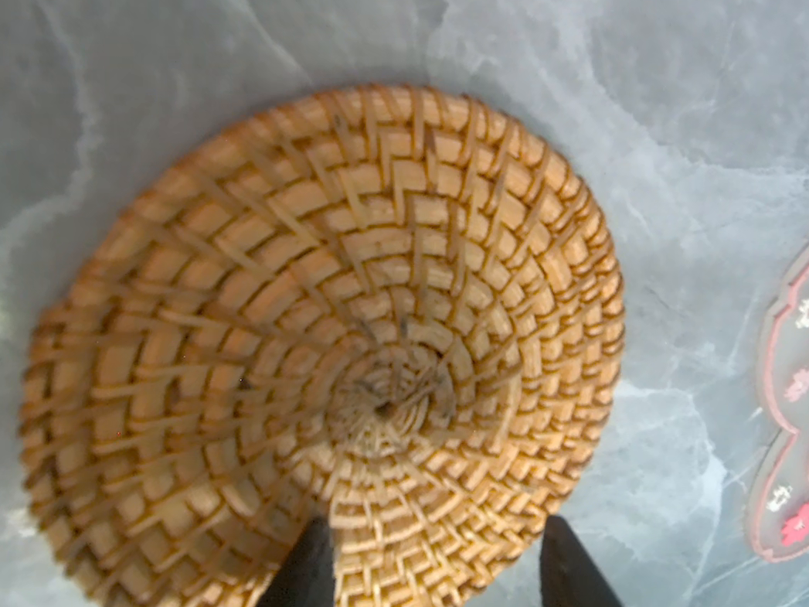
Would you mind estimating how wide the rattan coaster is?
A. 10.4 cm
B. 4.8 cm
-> A
